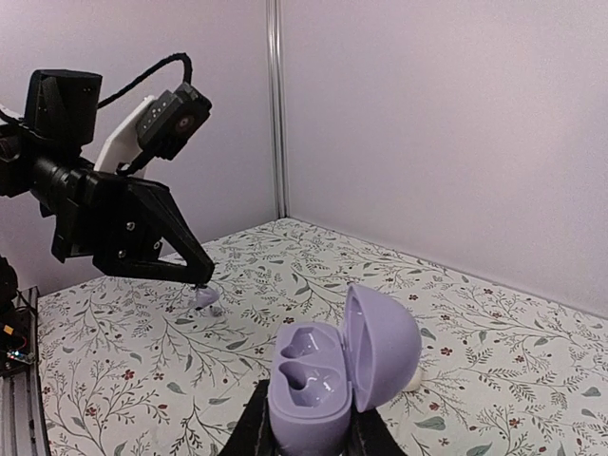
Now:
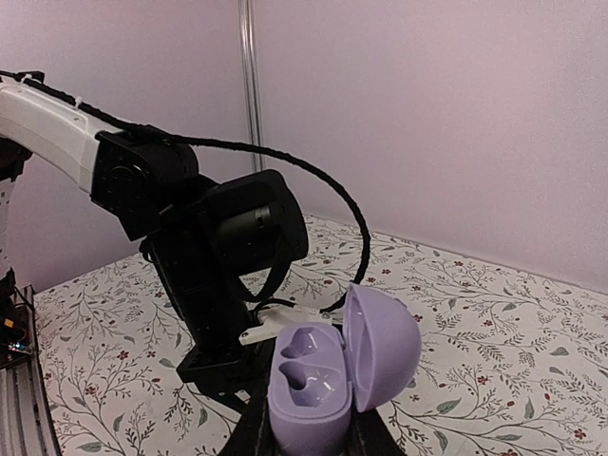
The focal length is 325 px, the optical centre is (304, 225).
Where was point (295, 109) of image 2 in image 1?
[322, 119]
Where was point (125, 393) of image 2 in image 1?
[129, 419]
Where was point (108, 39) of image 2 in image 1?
[129, 35]
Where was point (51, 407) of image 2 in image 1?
[48, 425]
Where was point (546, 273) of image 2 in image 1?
[577, 305]
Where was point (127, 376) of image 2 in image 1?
[132, 399]
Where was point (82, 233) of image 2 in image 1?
hidden
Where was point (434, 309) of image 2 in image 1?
[464, 341]
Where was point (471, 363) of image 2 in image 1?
[503, 404]
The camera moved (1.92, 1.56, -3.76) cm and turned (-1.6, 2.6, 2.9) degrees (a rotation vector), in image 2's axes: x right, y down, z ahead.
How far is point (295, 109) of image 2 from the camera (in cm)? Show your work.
Match in image 1: (322, 119)
Lens distortion: small
Without the rotation = (322, 119) rotated by (1.6, -2.6, -2.9) degrees = (302, 109)
Disparity in x = 302 − 295 = 7 px, too small to triangulate
Depth ≈ 82.7 cm
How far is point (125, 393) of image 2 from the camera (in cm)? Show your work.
Match in image 1: (129, 419)
Lens distortion: too large to triangulate
Depth ≈ 32.1 cm
